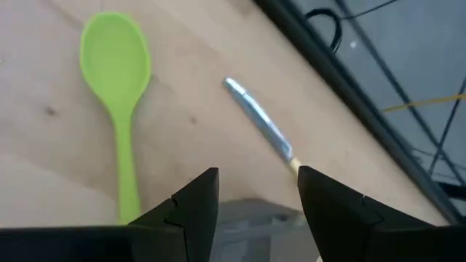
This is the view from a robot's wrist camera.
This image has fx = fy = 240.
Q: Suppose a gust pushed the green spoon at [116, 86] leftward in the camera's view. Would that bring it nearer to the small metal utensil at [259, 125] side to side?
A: no
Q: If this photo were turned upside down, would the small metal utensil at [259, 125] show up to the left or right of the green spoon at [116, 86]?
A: left
